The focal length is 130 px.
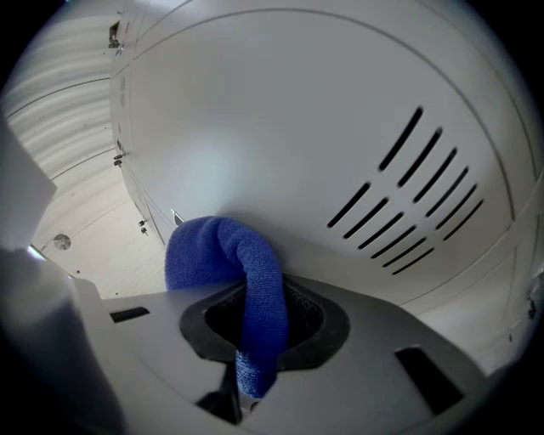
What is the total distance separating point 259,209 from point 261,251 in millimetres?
30

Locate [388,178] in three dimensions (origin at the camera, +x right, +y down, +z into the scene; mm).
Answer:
(51, -15, 44)

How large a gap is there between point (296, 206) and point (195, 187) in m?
0.096

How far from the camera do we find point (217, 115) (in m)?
0.063

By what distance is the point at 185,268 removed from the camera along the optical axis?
9.4 cm

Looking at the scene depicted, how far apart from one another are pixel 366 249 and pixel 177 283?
5.72 inches

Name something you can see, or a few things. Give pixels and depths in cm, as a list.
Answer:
- blue cloth (251, 291): 8.0 cm
- door (280, 128): 5.4 cm

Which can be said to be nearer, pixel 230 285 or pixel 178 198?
pixel 230 285

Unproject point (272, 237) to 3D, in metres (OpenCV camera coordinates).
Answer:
(0.001, 0.018, 0.095)

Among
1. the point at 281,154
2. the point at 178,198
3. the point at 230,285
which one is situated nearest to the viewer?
the point at 281,154

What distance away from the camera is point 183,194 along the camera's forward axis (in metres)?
0.130

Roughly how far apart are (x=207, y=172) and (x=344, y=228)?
102mm

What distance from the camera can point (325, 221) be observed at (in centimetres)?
6.9

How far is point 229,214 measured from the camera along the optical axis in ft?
0.348

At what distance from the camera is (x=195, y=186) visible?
4.28 inches

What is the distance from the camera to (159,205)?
20.3 centimetres

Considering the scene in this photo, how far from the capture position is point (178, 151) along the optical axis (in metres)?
0.097

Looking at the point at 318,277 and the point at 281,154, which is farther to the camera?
the point at 318,277
